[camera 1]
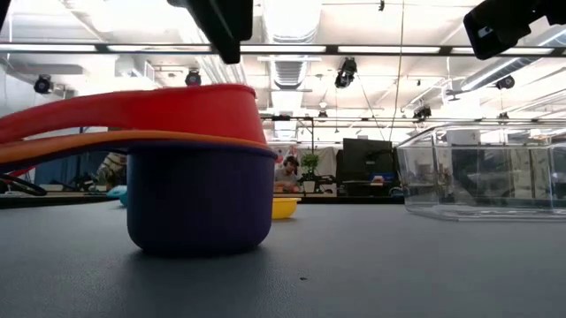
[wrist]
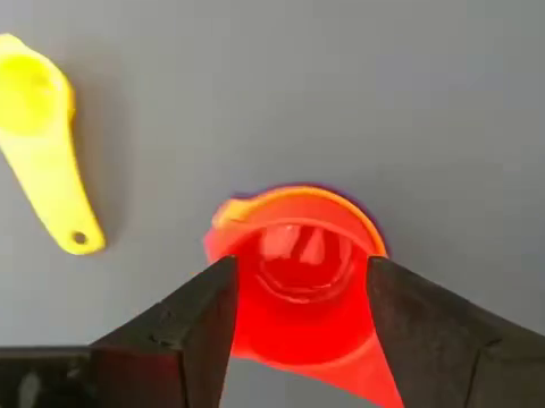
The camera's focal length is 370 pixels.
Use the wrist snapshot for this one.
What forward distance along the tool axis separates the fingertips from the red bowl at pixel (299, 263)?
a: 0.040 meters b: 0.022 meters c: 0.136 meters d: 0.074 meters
d
